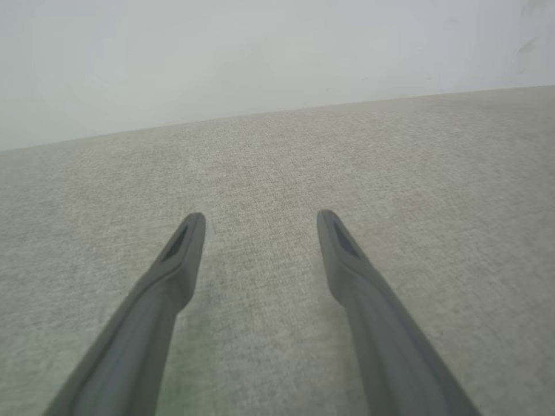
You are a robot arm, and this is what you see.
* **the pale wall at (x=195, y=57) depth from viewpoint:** 41.0 centimeters
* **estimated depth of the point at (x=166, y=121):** 45.0 centimeters
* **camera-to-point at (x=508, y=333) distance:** 9.9 centimeters
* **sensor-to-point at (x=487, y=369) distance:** 9.0 centimeters
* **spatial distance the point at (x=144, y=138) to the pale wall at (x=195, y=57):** 21.7 centimeters
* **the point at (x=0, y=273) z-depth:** 12.6 centimeters
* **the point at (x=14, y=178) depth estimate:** 20.4 centimeters
